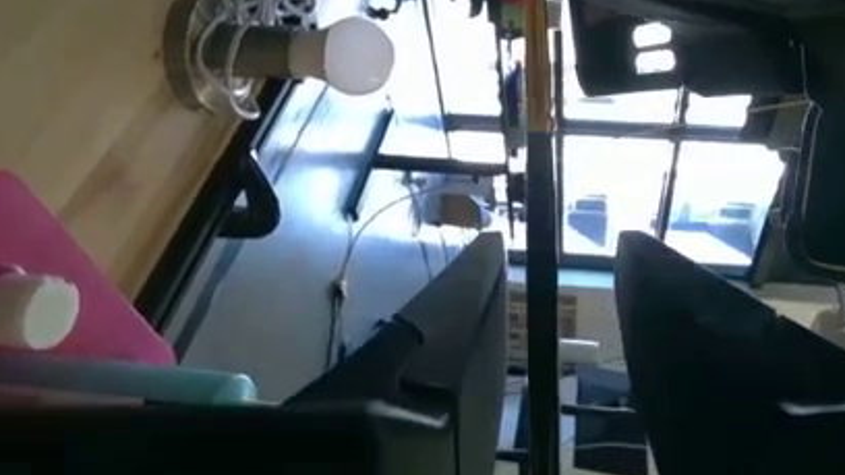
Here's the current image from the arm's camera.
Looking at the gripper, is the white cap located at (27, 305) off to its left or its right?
left

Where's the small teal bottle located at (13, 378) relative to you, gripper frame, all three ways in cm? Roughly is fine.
left: 25 / down: 16 / forward: 16

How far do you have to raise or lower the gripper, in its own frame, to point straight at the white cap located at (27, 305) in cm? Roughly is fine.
down: 9

